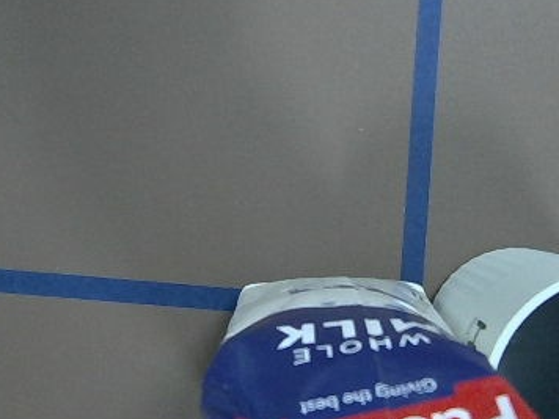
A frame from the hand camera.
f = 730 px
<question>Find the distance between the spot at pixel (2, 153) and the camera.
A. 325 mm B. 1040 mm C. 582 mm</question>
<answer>A</answer>
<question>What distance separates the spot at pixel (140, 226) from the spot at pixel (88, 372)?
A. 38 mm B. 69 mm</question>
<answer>B</answer>
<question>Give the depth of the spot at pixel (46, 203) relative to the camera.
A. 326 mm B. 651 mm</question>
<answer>A</answer>
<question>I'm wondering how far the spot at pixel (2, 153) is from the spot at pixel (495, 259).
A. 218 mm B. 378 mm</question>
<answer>A</answer>
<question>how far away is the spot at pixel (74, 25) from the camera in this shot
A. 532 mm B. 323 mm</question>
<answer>B</answer>
